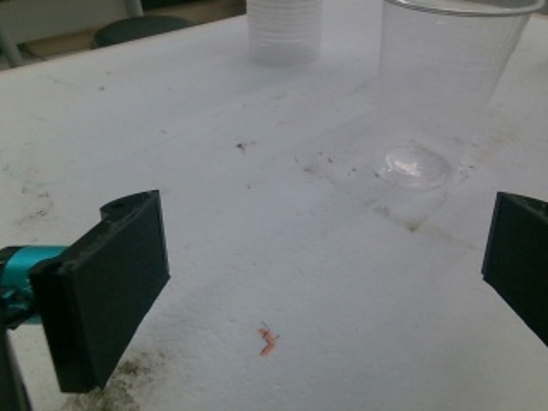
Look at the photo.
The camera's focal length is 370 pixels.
Estimate the camera's range to the spot at column 52, row 31. I need it in metres. Answer in JSON.
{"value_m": 1.662}
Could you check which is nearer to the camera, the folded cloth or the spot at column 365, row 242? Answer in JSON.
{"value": null}
Depth order question: does the spot at column 202, row 249 come after the spot at column 488, row 372 going away from the camera? Answer in JSON.
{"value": true}
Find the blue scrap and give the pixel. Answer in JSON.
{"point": null}
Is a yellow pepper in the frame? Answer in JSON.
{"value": false}
